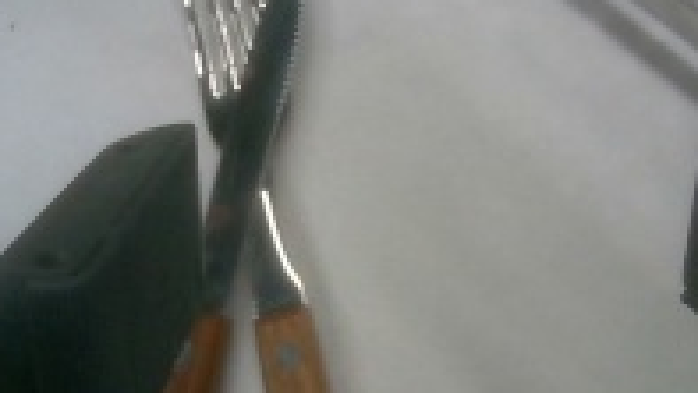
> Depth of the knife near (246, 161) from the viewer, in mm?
195
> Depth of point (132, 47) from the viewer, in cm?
22.2
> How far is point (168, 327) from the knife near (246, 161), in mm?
109
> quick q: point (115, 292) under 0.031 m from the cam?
No.
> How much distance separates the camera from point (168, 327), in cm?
8.9
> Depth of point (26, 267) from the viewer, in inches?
2.7
